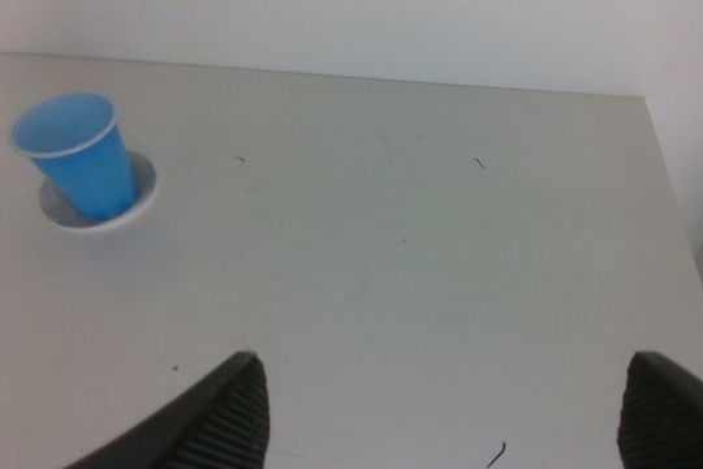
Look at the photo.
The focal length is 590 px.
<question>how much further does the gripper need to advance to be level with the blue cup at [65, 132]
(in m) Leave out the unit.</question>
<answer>0.317</answer>
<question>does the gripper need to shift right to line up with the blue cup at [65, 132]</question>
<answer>No.</answer>
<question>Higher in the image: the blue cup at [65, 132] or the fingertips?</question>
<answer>The blue cup at [65, 132].</answer>
